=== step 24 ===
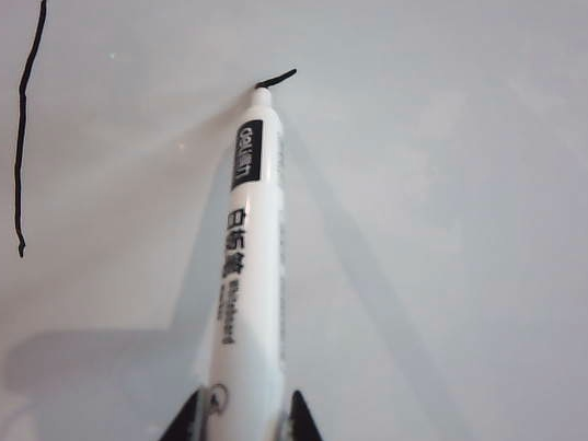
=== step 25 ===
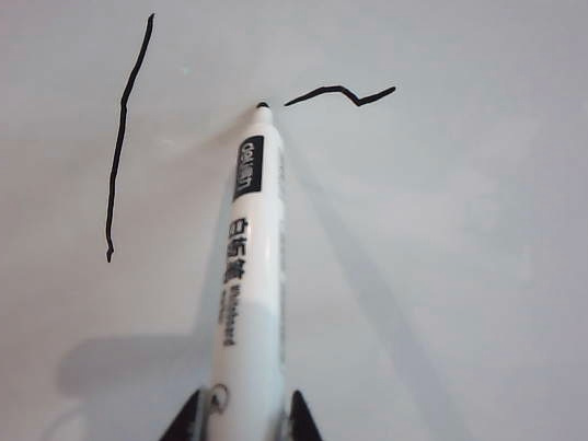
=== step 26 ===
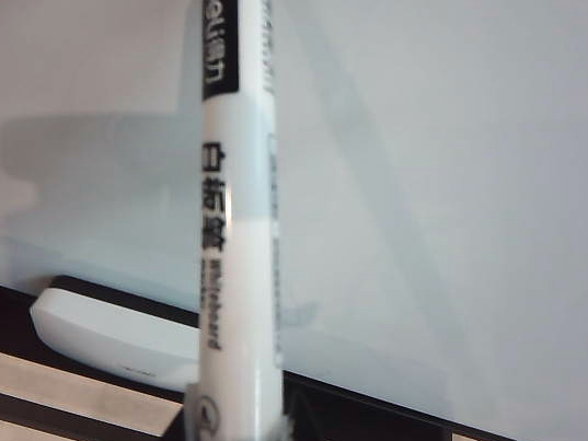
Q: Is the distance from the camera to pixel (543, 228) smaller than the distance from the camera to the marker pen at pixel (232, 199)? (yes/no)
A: no
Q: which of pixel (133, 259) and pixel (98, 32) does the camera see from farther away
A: It's pixel (133, 259).
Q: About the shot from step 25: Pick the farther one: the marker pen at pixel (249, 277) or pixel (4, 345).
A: I think pixel (4, 345).
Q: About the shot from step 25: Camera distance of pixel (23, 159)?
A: Pixel (23, 159) sits about 23.3 centimetres away.
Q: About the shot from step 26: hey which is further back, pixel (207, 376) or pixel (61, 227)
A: It would be pixel (61, 227).
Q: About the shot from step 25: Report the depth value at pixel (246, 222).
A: 12.1 centimetres from the camera.
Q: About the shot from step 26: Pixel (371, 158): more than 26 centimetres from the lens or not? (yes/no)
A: no
